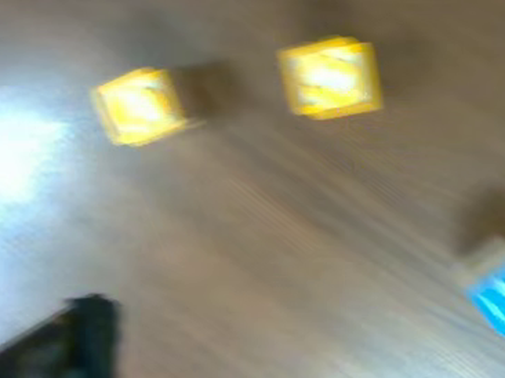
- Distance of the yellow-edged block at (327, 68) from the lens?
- The estimated depth of the yellow-edged block at (327, 68) from the camera is 20.1 cm.
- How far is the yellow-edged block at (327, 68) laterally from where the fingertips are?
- The off-center distance of the yellow-edged block at (327, 68) from the gripper centerline is 0.5 cm right.
